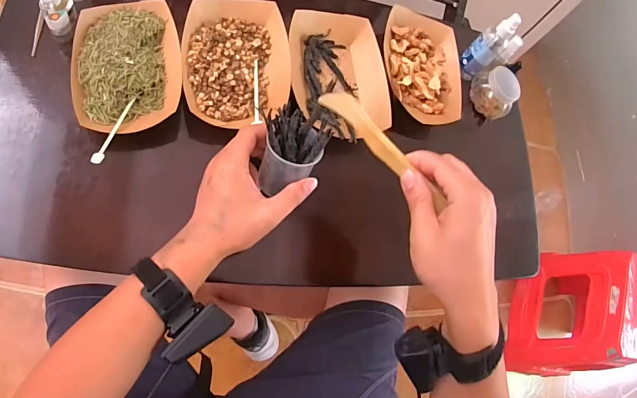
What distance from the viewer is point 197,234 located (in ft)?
1.156

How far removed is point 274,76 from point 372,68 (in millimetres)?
126

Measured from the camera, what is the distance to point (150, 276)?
325 mm

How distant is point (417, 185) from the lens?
0.318m

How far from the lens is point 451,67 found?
0.529m

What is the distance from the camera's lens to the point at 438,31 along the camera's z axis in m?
0.537

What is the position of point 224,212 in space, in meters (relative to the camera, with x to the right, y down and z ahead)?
(-0.083, 0.012, 0.353)

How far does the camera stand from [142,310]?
0.309 meters

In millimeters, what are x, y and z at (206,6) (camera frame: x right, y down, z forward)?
(-126, -234, 437)

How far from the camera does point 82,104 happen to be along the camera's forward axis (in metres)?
0.362

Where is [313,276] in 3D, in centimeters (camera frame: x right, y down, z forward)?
(-0.4, 10.9, 57.0)

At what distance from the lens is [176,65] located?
1.328 feet

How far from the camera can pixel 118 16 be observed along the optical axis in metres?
0.387
